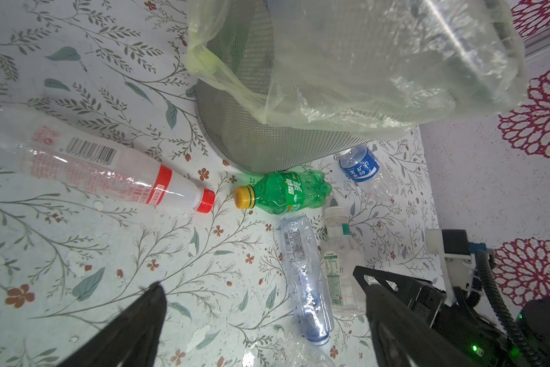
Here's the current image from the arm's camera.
Seen from the wrist camera, the red-cap bottle at 98,171 is offset from the fingertips by 16.4 cm left.
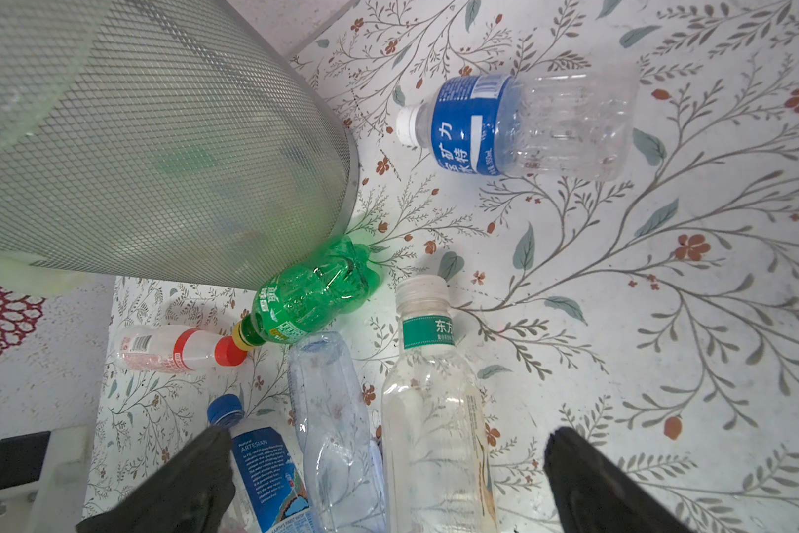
Seen from the wrist camera, the white-capped bottle at 433,432 is offset from the fingertips by 2.4 cm right.
